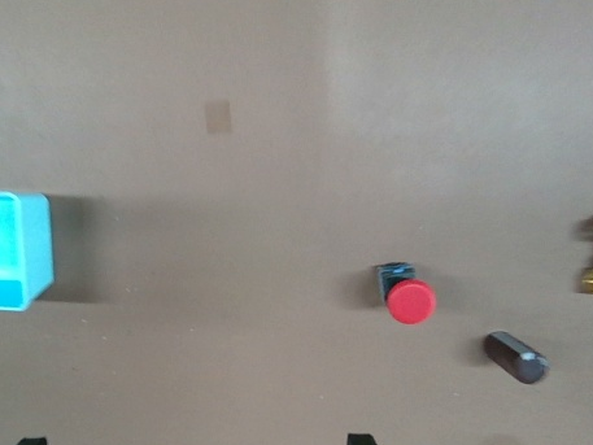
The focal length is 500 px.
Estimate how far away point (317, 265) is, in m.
0.495
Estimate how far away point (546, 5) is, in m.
0.425
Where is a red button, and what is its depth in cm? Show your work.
Pixel: (411, 300)
Edge pixels: (387, 301), (435, 301)
Size in the image = 435 - 387 = 48 px
True size: about 3.9 cm
Depth = focal length * true size / size in the image = 500 * 3.9 / 48 = 40.6 cm
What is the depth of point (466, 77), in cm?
44.4
